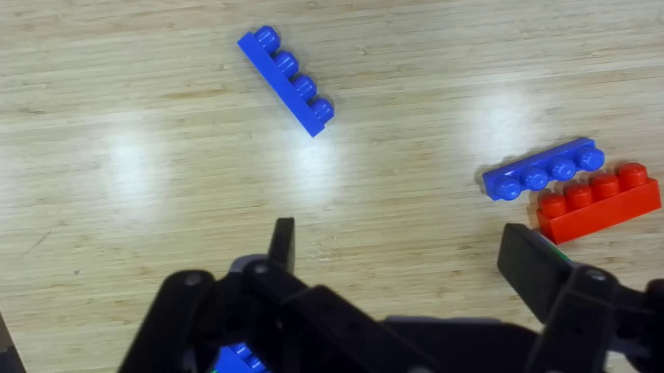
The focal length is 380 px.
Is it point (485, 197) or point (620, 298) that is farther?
point (485, 197)

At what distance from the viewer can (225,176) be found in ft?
1.540

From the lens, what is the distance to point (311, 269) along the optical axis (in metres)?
0.515

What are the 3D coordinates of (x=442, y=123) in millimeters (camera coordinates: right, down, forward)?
(133, -77, 455)

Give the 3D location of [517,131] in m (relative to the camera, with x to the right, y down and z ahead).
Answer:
(0.225, -0.069, 0.461)

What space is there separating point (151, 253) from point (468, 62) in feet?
1.499

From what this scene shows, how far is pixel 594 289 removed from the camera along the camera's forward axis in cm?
10.9

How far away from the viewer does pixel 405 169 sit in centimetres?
47.2

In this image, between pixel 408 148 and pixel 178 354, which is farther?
pixel 408 148

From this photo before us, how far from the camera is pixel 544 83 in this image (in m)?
0.444

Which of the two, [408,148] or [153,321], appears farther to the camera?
[408,148]

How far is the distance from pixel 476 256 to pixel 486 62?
0.249m

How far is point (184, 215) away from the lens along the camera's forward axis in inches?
19.02

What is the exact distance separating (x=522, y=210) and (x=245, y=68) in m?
0.386

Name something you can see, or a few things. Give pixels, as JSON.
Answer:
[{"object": "blue studded plastic brick", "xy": [228, 360]}]

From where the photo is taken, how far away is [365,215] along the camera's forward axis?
0.492 meters

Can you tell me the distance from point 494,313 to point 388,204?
0.233m

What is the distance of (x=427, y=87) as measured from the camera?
441 millimetres
